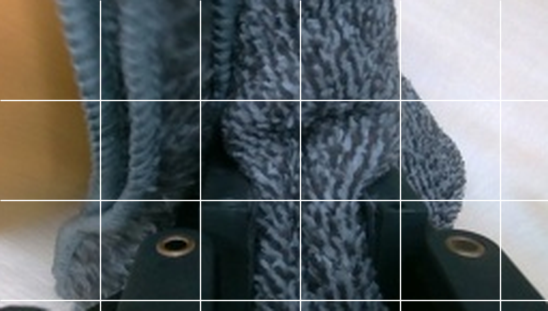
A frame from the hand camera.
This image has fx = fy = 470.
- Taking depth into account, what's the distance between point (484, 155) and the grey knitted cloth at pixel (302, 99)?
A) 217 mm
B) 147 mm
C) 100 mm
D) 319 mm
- C
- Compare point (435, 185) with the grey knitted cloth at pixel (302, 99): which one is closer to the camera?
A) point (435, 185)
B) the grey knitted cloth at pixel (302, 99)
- B
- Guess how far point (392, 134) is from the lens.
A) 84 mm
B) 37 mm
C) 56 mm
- A
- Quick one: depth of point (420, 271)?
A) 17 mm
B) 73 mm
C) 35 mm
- B
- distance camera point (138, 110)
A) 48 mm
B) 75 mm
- B
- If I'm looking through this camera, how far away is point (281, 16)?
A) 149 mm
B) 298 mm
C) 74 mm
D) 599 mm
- C
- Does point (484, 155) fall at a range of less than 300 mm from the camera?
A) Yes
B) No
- A
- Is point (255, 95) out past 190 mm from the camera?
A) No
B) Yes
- A
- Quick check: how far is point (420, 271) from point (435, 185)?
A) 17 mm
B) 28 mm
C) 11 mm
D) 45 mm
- D
